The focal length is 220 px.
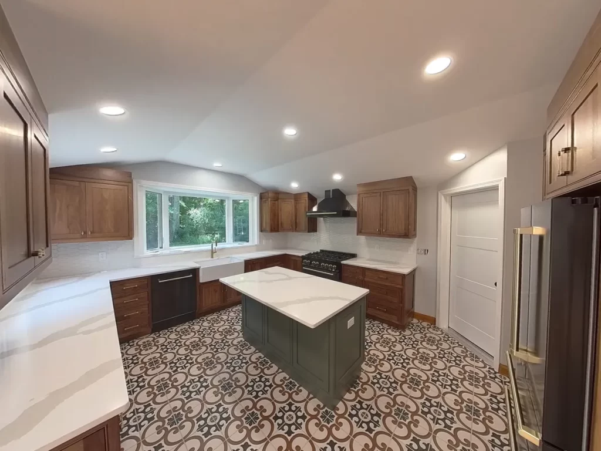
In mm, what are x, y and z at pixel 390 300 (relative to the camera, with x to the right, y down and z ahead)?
(1374, 1142, 3336)

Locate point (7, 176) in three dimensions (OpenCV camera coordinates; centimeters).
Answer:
(-104, -17, 78)

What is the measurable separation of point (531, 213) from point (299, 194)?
4090 millimetres

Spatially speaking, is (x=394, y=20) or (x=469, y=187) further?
(x=469, y=187)

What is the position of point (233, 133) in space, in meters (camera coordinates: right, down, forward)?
(-0.76, -1.05, 2.49)

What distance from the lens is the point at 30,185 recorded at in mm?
994

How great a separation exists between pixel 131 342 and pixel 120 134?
8.63 feet

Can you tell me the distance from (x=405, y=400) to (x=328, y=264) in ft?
7.43

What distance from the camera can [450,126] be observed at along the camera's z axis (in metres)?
2.08

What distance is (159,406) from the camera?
195 cm

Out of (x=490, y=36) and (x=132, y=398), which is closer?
(x=490, y=36)

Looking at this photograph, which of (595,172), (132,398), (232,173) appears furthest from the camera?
(232,173)

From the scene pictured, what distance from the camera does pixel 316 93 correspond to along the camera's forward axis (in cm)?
169

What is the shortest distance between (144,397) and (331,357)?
5.87 feet

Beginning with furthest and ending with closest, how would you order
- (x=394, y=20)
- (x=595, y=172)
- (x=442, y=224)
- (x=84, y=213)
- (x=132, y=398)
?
1. (x=442, y=224)
2. (x=84, y=213)
3. (x=132, y=398)
4. (x=394, y=20)
5. (x=595, y=172)

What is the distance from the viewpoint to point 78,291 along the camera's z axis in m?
2.30

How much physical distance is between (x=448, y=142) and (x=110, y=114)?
304cm

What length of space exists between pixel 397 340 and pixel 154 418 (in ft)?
9.18

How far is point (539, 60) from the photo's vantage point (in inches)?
51.6

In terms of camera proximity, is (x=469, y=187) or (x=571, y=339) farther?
(x=469, y=187)

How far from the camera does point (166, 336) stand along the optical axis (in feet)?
10.1

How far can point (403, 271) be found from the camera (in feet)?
10.7

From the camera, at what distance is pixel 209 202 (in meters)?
4.56
